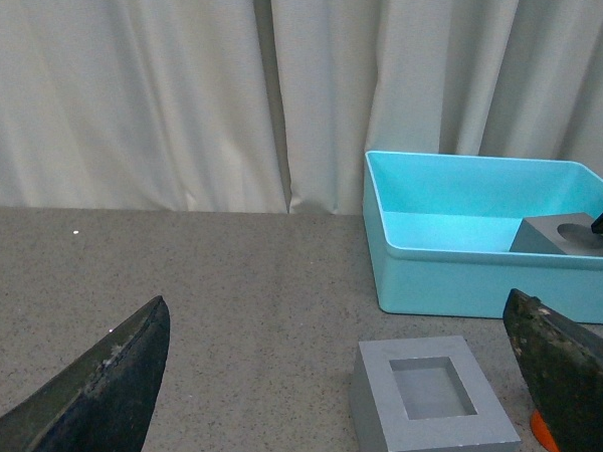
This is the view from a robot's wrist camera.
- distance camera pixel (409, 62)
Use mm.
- It's 515 mm away.
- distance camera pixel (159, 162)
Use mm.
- It's 607 mm away.
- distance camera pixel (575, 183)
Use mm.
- It's 603 mm away.
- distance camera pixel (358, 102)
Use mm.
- It's 566 mm away.
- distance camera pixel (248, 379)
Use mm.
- It's 383 mm away.
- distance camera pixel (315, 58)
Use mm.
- It's 500 mm away.
